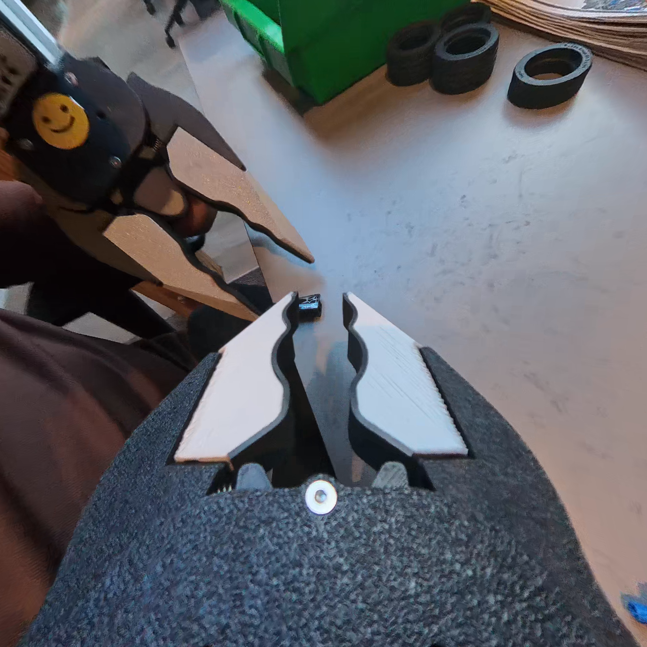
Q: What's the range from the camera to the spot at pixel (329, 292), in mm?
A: 180 mm
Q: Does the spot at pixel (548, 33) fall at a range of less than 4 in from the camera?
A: No
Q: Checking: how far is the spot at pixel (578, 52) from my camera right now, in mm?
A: 175 mm
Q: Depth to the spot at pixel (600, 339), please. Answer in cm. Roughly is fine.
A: 13 cm
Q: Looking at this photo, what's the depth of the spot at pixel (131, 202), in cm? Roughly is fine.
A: 16 cm
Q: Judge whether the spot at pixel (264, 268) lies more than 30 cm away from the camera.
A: No
